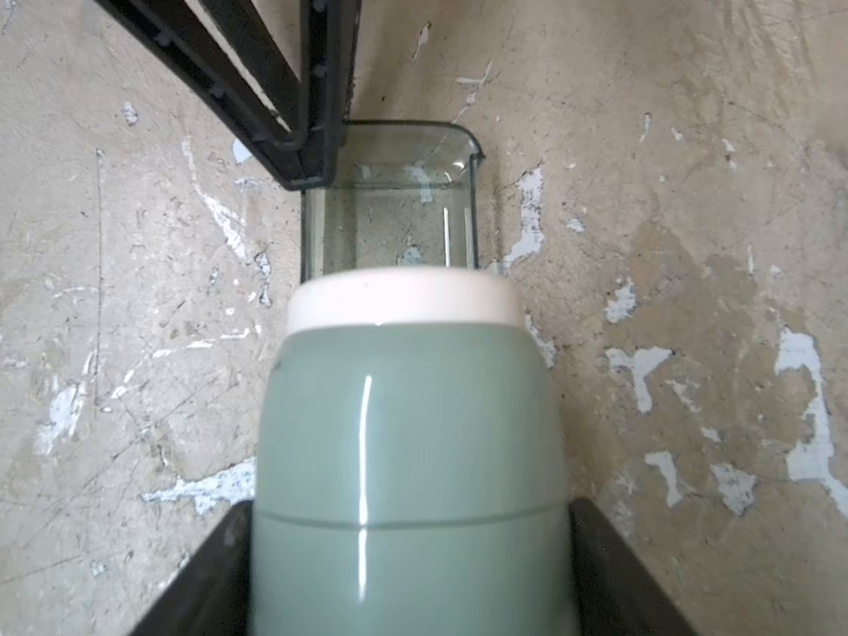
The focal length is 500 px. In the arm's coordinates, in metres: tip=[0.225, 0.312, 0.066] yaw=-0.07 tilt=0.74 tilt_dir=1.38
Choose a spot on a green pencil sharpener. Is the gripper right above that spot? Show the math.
Green pencil sharpener: at (411, 417)
Going straight down, the gripper lands at: (410, 529)
Gap right in the image ≈ -0.002 m
Gap up in the image ≈ 0.020 m
Image right, in the arm's axes = (cos(yaw), sin(yaw)) = (cos(-0.07), sin(-0.07)) = (0.998, -0.070)
Image up, in the arm's axes = (-sin(yaw), cos(yaw)) = (0.070, 0.998)
Move = gap right × image right + gap up × image up = -0.002 × (0.998, -0.070) + 0.020 × (0.070, 0.998) = (-0.001, 0.020) m
Target = tip + move = (0.225, 0.312) + (-0.001, 0.020) = (0.224, 0.332) m
Distance to move = √((-0.001)² + 0.020²) = 0.02002 m
Lined up (within 0.02 m)? 0.02002 ≥ 0.02, so no
